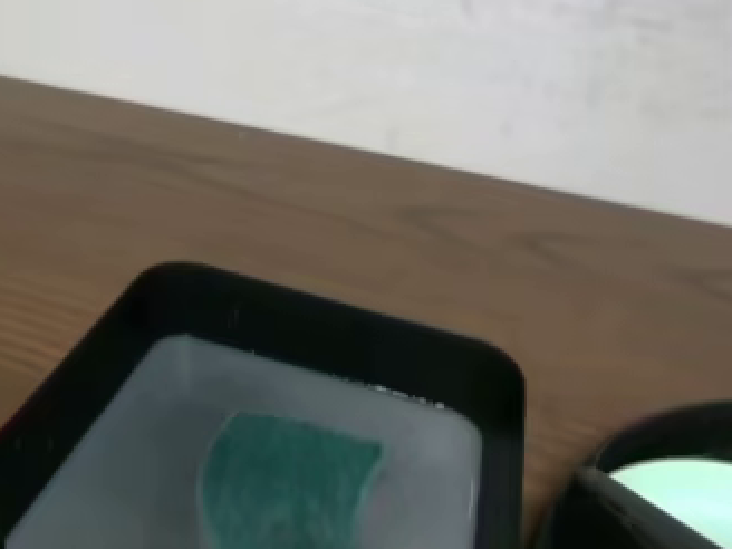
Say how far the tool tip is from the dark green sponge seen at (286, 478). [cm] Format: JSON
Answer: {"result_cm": 18}
